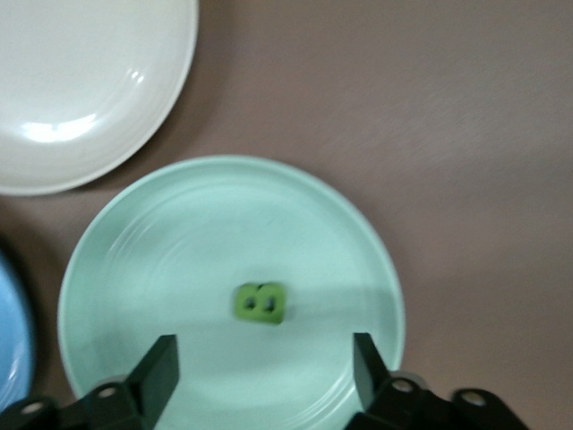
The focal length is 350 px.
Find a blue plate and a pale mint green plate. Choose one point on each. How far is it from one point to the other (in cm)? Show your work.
Blue plate: at (16, 344), depth ≈ 21.6 cm
Pale mint green plate: at (203, 227), depth ≈ 21.8 cm
Gap across the image ≈ 13.9 cm
Depth gap = 21.8 - 21.6 = 0.2 cm
Distance = √(gap across the image² + depth gap²) = √(13.9² + 0.2²) = 13.9 cm
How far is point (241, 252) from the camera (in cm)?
22.0
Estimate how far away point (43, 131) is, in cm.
21.5
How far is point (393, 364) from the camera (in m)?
0.202
